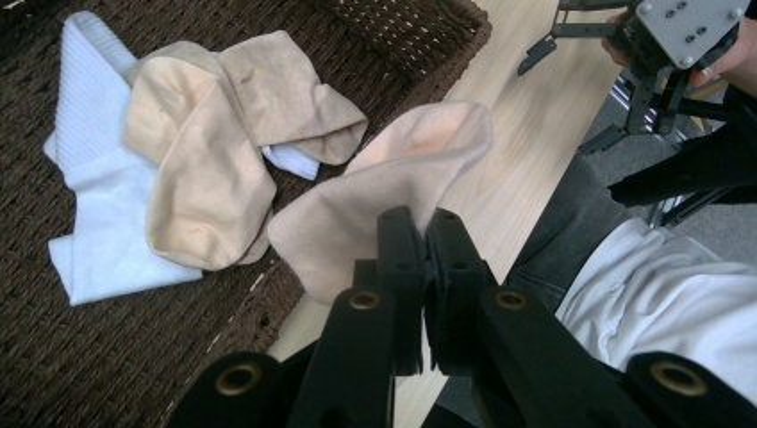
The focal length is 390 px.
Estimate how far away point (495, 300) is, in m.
0.072
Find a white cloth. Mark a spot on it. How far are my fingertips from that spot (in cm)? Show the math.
Where the fingertips would meet: at (411, 239), depth ~ 11.4 cm
White cloth: at (109, 266), depth ~ 26.1 cm
Ahead = object depth - fingertip depth = 26.1 - 11.4 = 14.7 cm
Right of the fingertips ~ -19.2 cm
Down from the fingertips ~ 2.8 cm
Straight-line distance = sqrt(ahead**2 + right**2 + down**2) = sqrt(14.7**2 + (-19.2)**2 + 2.8**2) = 24.3 cm
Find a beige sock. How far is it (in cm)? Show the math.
Location: (213, 191)
Edge pixels: (179, 61), (223, 267)
Span in the image = sqrt((223 - 179)**2 + (267 - 61)**2) = 211 px
Real span ~ 14.4 cm
Distance from the camera = focal length * real span / span in the image = 390 * 14.4 / 211 = 26.6 cm
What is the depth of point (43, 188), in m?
0.265
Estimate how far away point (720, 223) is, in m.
1.407
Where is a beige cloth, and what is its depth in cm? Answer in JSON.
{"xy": [350, 205], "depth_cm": 12.9}
